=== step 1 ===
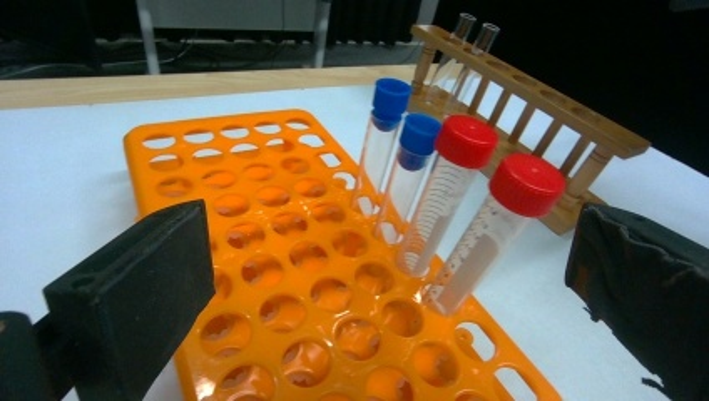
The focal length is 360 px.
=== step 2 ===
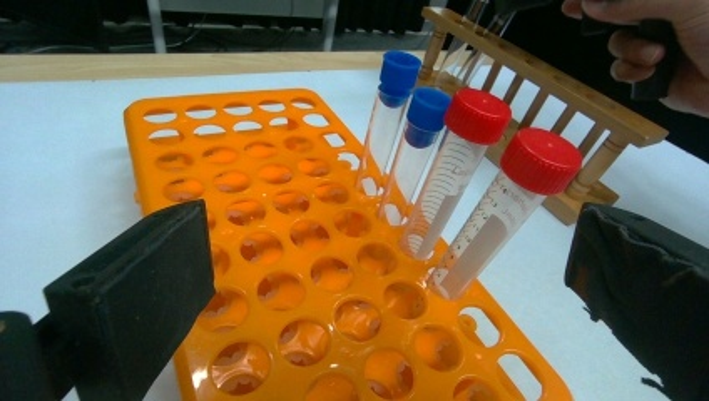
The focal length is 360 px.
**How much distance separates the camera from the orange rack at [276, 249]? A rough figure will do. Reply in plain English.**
From the lens, the orange rack at [276, 249] is about 159 mm away.

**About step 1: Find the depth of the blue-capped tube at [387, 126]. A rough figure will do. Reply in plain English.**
The z-distance from the camera to the blue-capped tube at [387, 126] is 165 mm.

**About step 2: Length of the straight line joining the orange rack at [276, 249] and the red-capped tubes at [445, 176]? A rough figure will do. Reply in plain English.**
Between the orange rack at [276, 249] and the red-capped tubes at [445, 176], the distance is 78 mm.

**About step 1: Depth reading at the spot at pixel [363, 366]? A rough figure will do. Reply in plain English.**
The spot at pixel [363, 366] has a depth from the camera of 135 mm.

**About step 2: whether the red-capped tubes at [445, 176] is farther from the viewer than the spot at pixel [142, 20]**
No.

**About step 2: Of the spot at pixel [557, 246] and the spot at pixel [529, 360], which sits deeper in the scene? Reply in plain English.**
When the spot at pixel [557, 246] and the spot at pixel [529, 360] are compared by camera distance, the farther is the spot at pixel [557, 246].

